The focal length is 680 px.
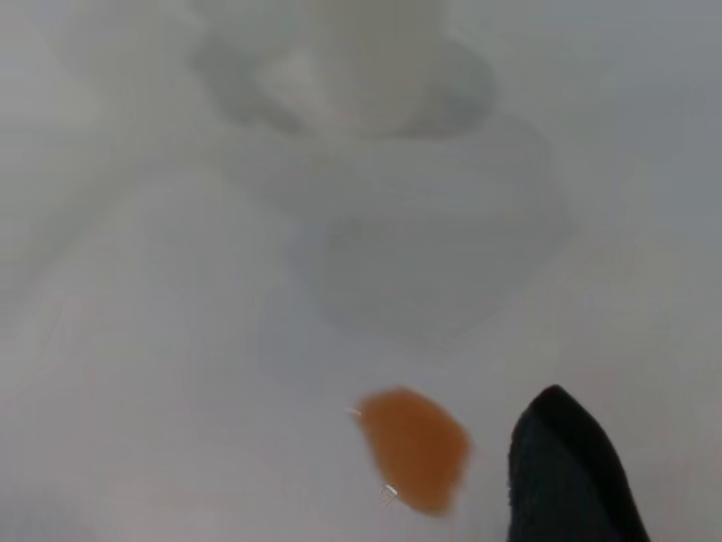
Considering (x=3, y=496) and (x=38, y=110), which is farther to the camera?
(x=38, y=110)

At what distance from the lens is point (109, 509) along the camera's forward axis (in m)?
0.227

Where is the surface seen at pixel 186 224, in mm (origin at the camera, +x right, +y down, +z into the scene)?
(-77, -21, 291)

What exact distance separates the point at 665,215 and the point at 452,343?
11.5cm

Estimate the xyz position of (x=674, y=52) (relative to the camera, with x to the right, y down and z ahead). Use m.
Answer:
(0.157, -0.114, 0.356)

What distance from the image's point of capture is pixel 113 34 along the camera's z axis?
1.163 ft

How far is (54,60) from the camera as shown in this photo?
343mm

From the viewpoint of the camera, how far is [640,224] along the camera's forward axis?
0.296 m

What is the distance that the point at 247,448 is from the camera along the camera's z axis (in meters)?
0.239

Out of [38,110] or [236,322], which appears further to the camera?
[38,110]

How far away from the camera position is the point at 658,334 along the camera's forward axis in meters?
0.267

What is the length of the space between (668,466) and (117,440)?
0.627ft

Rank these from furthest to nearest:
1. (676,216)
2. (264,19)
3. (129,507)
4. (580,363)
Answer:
(264,19) > (676,216) > (580,363) > (129,507)

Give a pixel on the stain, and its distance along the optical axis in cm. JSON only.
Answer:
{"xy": [415, 448], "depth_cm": 24.0}

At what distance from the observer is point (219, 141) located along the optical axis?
1.039ft

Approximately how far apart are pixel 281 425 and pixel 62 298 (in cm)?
10.3

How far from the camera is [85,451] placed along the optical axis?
238mm

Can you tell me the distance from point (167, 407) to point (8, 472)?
0.055m
